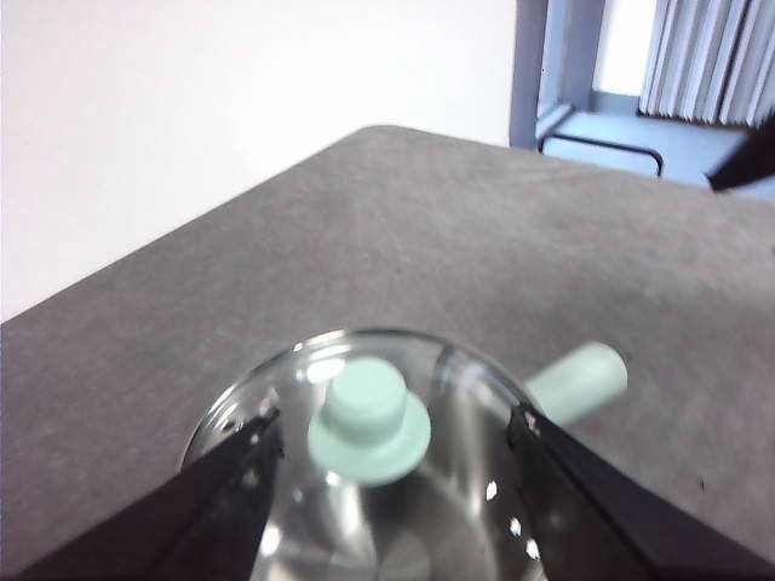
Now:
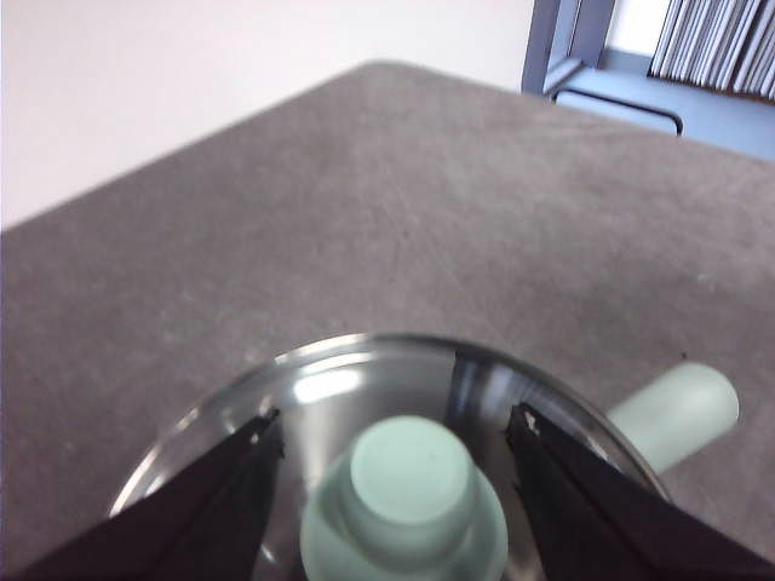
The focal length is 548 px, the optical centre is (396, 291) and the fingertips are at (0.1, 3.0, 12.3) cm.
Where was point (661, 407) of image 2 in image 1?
[566, 374]
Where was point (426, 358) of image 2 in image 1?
[396, 347]
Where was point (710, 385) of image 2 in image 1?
[604, 359]
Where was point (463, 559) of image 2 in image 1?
[402, 442]
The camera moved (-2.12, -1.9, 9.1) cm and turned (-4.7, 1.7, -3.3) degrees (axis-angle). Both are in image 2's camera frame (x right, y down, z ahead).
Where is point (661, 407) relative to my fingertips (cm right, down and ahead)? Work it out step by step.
Same point in image 1: (566, 374)
Lens distortion: small
Without the rotation = (566, 374) rotated by (4.7, -1.7, 3.3) degrees = (543, 337)
Parallax in x = 543 - 661 = -118 px
Pixels from centre = 543 - 396 = 147 px
Depth = (focal length · move right - pixels from centre · move ahead) / parallax = (548 · (-2.12) - 147 · 9.1) / (-118) = (-1161.76 - 1337.7) / (-118) = -2499.46 / (-118) = 21.2 cm
Right of the camera = (x - centre x) · depth / focal length = (661 - 396) · 21.2 / 548 = 10.3 cm
Down from the camera = (y - centre y) · depth / focal length = (407 - 291) · 21.2 / 548 = 4.5 cm
Offset = (right, down, depth) - fingertips = (10.3, 4.5, 21.2) - (0.1, 3.0, 12.3) = (10.2, 1.5, 8.9) cm
Between the fingers? no
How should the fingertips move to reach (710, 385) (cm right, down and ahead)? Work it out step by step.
Same point in image 1: (604, 359)
Lens distortion: small
Without the rotation = (604, 359) rotated by (4.7, -1.7, 3.3) degrees = (581, 324)
Parallax in x = 581 - 710 = -129 px
Pixels from centre = 581 - 396 = 185 px
Depth = (focal length · move right - pixels from centre · move ahead) / parallax = (548 · (-2.12) - 185 · 9.1) / (-129) = (-1161.76 - 1683.5) / (-129) = -2845.26 / (-129) = 22.1 cm
Right of the camera = (x - centre x) · depth / focal length = (710 - 396) · 22.1 / 548 = 12.7 cm
Down from the camera = (y - centre y) · depth / focal length = (385 - 291) · 22.1 / 548 = 3.8 cm
Offset = (right, down, depth) - fingertips = (12.7, 3.8, 22.1) - (0.1, 3.0, 12.3) = (12.6, 0.8, 9.8) cm
Between the fingers? no
